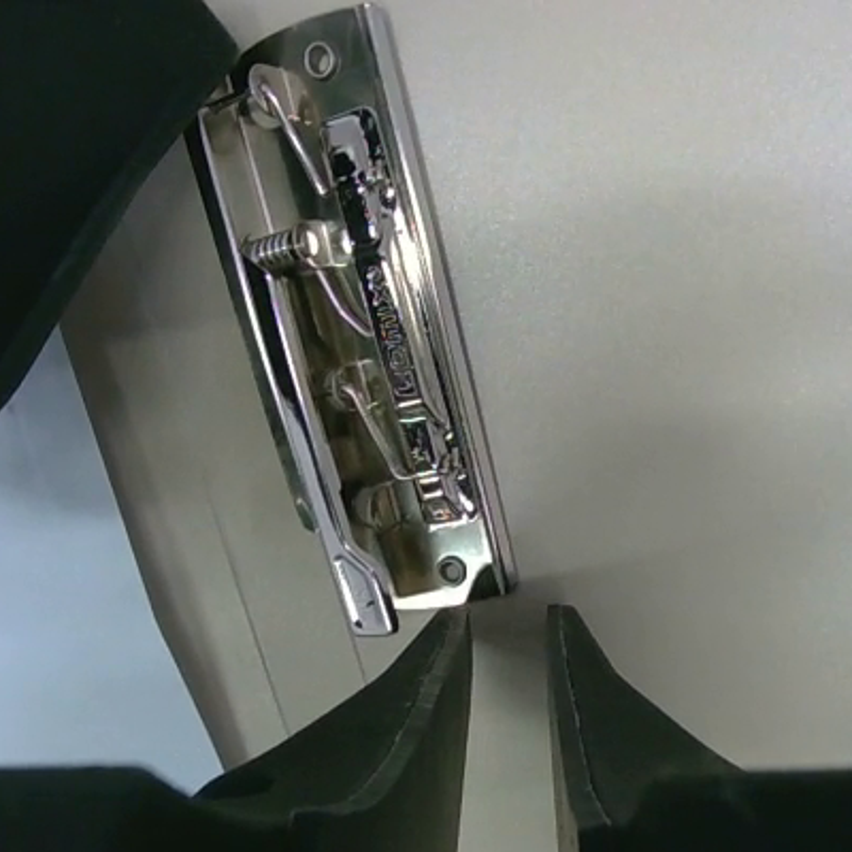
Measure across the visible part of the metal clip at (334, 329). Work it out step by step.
Real size ≈ 3.8 cm
Endpoints: (252, 352), (449, 298)
Apparent size = √((449 - 252)² + (352 - 298)²) = 204 px
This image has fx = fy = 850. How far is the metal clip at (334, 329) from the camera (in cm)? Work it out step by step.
Distance = focal length × real size / apparent size = 850 × 3.8 / 204 = 15.8 cm
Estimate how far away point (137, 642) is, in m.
0.183
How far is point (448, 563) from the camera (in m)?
0.161
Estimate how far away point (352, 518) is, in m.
0.161
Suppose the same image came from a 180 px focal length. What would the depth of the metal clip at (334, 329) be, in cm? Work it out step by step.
Distance = focal length × real size / apparent size = 180 × 3.8 / 204 = 3.4 cm
